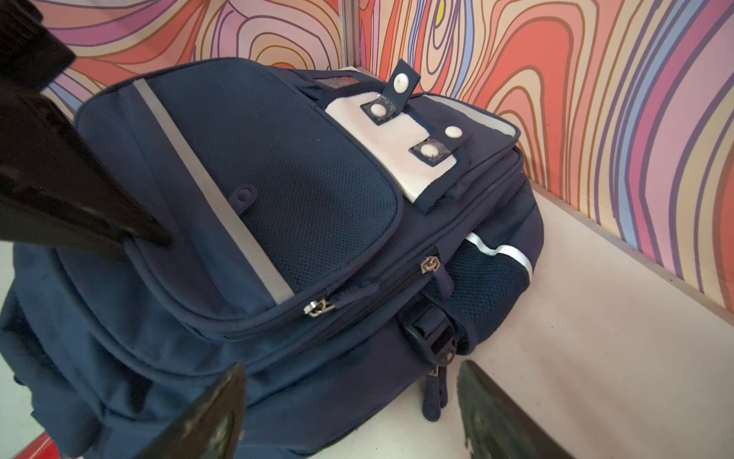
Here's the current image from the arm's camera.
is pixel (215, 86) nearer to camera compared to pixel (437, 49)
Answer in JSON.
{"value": true}
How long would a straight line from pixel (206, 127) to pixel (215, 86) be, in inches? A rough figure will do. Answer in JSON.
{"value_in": 2}
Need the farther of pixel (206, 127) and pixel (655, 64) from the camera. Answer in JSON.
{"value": "pixel (655, 64)"}
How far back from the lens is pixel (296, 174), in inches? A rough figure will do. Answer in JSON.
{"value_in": 7}
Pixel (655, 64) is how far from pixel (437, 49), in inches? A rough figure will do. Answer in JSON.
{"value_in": 11}
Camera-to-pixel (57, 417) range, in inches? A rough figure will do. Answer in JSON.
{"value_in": 6}
